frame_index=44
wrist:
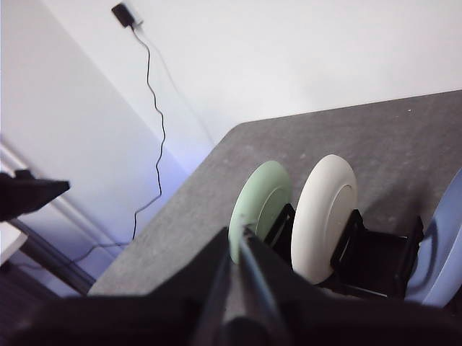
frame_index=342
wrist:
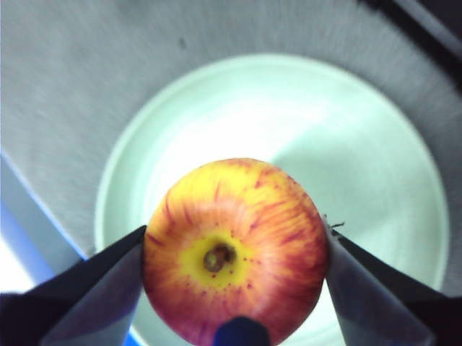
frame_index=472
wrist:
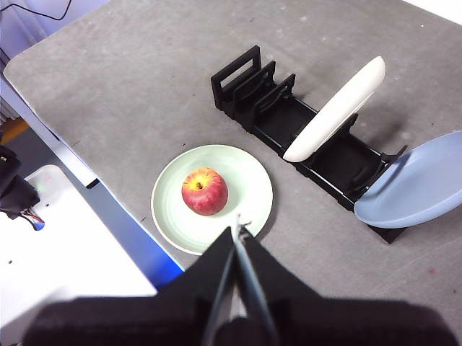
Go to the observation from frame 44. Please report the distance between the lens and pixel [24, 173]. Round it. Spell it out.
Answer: Thirty-two centimetres
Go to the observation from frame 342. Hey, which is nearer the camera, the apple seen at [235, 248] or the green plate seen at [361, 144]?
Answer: The apple
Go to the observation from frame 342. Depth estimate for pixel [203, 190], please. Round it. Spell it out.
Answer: Eleven centimetres
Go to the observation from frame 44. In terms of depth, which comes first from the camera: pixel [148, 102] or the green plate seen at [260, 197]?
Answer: The green plate seen at [260, 197]
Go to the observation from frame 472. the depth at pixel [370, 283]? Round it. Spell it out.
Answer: Forty-seven centimetres
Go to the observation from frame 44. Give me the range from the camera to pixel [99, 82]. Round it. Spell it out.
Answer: One hundred forty-one centimetres
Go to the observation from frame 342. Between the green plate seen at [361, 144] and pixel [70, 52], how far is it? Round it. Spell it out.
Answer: Twenty-one centimetres
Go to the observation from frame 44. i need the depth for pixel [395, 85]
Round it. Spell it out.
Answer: Seventy-nine centimetres
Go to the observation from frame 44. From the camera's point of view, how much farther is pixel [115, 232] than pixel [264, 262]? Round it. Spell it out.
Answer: One hundred forty centimetres
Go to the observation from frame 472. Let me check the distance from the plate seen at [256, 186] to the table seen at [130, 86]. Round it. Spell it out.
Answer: Thirty-seven centimetres
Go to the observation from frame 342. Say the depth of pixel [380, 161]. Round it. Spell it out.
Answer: Nineteen centimetres
